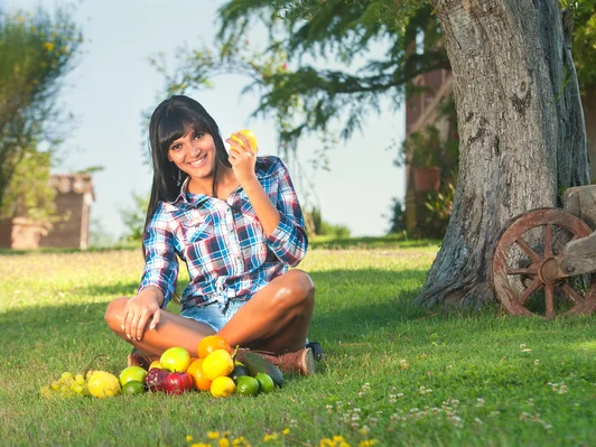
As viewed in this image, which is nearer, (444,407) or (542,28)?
(444,407)

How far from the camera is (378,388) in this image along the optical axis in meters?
4.37

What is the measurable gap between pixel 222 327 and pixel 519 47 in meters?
3.46

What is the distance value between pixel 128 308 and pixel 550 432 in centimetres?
245

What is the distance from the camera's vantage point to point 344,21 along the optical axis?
15.8 metres

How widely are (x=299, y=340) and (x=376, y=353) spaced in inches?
23.9

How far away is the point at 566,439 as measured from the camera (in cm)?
321

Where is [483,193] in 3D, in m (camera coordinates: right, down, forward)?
(1.43, -0.23, 7.16)

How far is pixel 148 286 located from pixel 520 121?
338 cm

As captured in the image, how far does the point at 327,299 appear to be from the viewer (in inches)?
334

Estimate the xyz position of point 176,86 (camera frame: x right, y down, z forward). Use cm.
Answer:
(-277, -311, 2111)

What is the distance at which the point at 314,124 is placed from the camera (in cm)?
1626

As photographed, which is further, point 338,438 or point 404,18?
point 404,18

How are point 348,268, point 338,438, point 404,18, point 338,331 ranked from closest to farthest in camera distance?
point 338,438, point 338,331, point 404,18, point 348,268

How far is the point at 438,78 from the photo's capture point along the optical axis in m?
22.9

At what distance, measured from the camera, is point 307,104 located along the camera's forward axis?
16.1 metres

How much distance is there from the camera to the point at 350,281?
31.4ft

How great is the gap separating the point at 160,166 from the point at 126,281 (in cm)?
625

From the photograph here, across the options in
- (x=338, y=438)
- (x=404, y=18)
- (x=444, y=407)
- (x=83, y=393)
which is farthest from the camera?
(x=404, y=18)

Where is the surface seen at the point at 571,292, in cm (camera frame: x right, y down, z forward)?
(195, 49, 658)

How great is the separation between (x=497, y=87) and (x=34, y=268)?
903 centimetres

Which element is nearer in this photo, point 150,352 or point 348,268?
point 150,352

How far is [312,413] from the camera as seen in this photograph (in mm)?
3912
